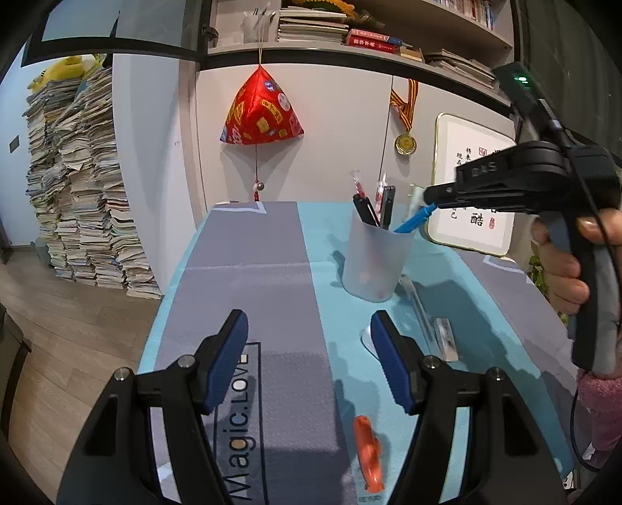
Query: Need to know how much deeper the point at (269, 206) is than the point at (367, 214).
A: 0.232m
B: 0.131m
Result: A
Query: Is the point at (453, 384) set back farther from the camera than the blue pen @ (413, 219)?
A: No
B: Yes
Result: A
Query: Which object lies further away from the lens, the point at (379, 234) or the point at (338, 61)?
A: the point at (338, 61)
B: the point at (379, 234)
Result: A
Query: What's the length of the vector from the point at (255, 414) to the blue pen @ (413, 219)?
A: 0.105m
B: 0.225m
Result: B
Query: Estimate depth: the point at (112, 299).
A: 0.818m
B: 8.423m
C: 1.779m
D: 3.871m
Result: A
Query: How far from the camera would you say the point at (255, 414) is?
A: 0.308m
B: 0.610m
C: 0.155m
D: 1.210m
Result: C
